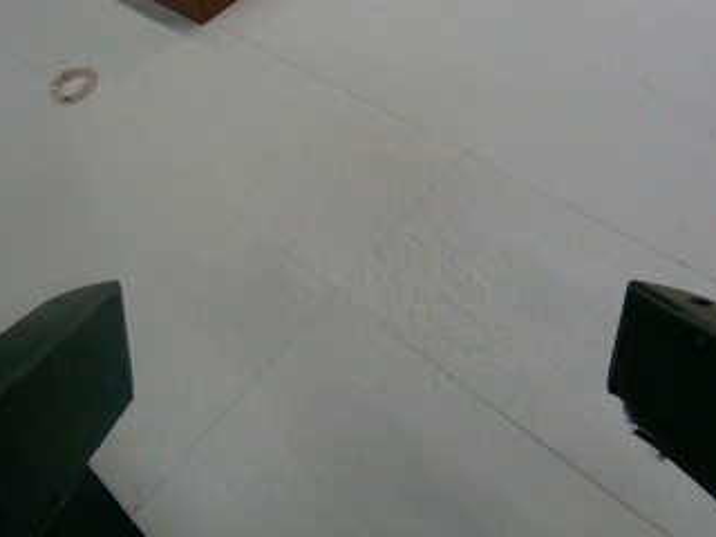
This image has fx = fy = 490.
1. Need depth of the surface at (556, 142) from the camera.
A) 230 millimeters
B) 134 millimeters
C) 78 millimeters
A
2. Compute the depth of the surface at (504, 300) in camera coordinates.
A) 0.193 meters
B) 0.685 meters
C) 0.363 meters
A
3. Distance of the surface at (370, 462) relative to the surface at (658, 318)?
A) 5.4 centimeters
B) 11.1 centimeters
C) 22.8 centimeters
B
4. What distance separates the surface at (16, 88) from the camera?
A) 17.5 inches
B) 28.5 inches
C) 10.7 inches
C
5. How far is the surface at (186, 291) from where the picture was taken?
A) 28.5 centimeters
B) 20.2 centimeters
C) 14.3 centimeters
B
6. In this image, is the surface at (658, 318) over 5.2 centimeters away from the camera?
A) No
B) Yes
B
